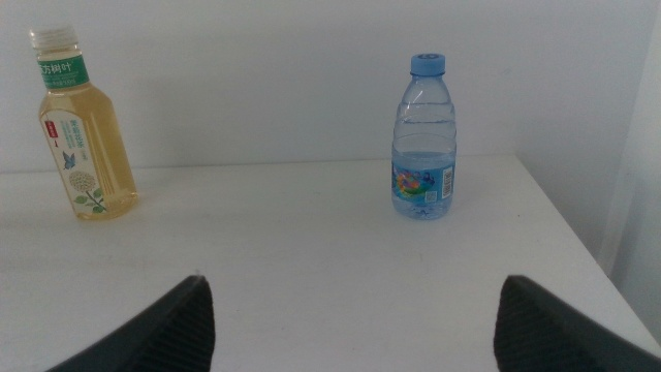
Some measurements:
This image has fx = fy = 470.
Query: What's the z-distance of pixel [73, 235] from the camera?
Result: 507 mm
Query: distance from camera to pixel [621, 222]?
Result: 657 mm
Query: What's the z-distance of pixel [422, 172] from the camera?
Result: 469 mm
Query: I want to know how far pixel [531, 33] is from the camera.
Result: 572 mm
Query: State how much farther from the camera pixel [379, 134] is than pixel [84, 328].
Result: 268 mm
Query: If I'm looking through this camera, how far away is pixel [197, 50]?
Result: 594 mm
